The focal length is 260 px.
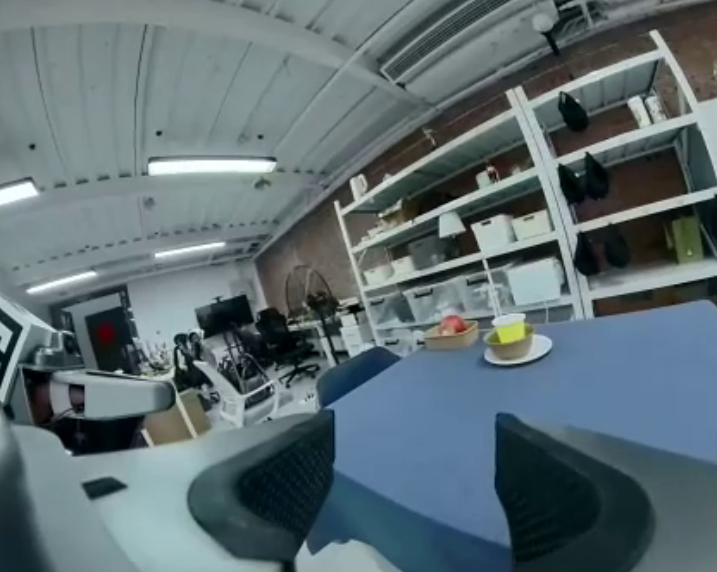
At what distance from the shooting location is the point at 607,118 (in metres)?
1.21

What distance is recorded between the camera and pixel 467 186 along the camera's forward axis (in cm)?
225.2

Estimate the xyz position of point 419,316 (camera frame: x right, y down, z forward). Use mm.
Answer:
(497, 250, 2074)

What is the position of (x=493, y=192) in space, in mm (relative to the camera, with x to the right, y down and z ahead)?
(890, -644, 1532)

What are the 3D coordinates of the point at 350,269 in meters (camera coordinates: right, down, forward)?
(-0.119, -0.242, 3.880)

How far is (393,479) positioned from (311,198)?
4.42 meters

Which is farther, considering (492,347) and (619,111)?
(619,111)

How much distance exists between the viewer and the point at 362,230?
3.50 metres

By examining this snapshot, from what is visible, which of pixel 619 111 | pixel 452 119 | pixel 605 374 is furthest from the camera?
pixel 452 119

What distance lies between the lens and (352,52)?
1.70m

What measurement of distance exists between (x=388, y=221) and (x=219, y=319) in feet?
17.00

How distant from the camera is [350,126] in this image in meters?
2.81

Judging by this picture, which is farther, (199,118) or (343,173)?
(343,173)

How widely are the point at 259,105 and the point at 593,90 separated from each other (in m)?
2.65

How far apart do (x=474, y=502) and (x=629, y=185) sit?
234.4cm

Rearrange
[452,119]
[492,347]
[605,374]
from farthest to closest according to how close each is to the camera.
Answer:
1. [452,119]
2. [492,347]
3. [605,374]

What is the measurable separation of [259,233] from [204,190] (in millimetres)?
2014

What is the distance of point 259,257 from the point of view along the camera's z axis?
21.461 ft

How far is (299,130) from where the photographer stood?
2.68 m

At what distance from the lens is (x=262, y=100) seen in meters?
2.06

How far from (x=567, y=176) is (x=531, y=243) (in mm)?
477

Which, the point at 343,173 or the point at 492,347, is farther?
the point at 343,173

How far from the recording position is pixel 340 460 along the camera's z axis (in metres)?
0.37
